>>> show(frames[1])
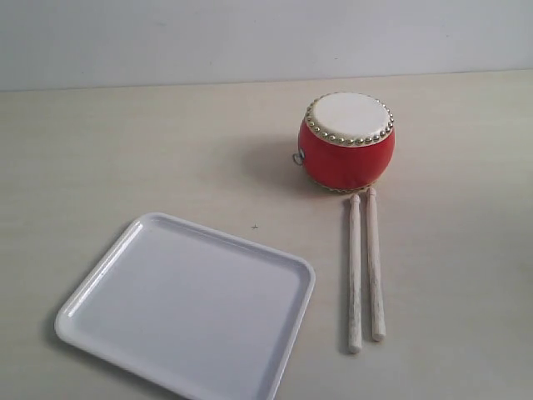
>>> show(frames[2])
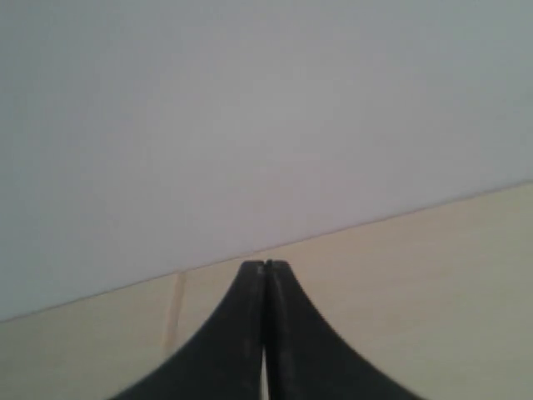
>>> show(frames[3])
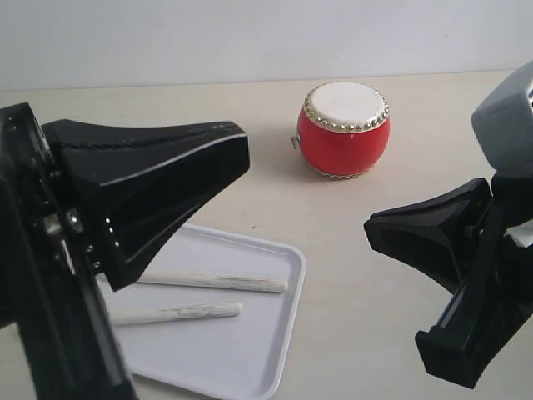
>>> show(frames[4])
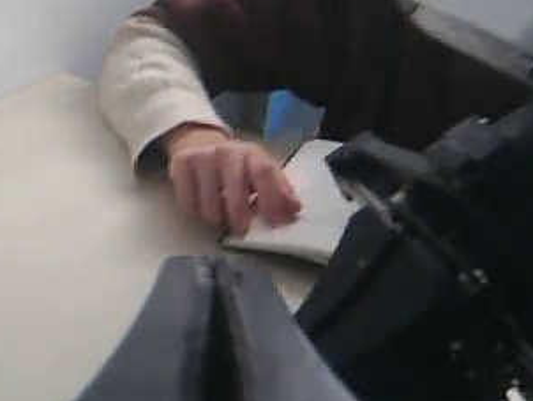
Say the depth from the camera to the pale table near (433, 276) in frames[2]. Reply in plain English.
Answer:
Maybe 45.8 cm.
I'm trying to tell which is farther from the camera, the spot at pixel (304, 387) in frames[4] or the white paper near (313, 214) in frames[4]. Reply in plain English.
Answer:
the white paper near (313, 214) in frames[4]
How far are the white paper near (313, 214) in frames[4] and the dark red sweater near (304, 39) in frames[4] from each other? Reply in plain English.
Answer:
Estimated: 21.9 cm.
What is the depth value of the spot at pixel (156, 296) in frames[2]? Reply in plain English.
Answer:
About 61.6 cm from the camera.
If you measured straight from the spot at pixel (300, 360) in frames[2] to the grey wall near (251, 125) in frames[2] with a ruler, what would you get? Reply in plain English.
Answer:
~38.5 cm
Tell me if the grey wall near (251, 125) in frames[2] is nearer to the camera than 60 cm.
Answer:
Yes.
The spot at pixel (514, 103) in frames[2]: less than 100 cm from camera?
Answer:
Yes.
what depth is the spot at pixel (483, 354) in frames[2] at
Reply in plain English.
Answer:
37.8 cm or so.
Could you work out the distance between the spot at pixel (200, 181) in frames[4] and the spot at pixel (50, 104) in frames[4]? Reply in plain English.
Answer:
That's roughly 31.7 cm.
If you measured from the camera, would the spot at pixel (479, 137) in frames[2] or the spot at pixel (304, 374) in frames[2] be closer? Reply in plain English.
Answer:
Looks like the spot at pixel (304, 374) in frames[2].
